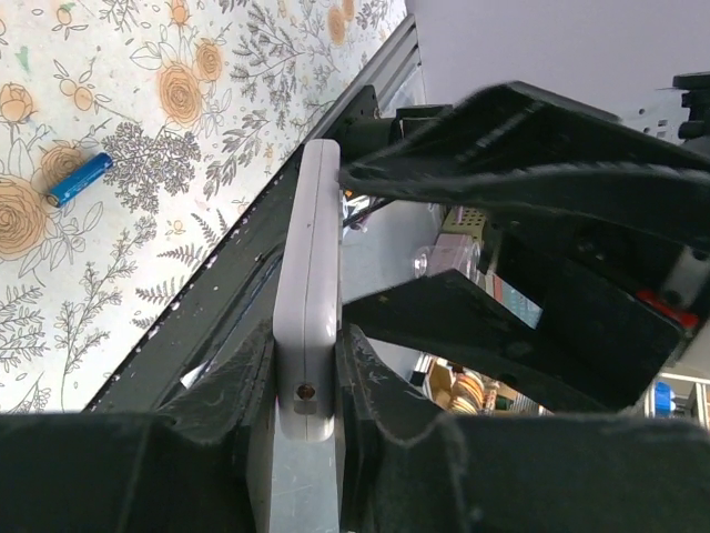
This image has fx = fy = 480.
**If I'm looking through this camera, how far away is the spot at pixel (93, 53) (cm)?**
26.2 cm

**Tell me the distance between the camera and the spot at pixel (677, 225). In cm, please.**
14.7 cm

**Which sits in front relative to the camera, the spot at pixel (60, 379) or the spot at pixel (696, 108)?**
the spot at pixel (60, 379)

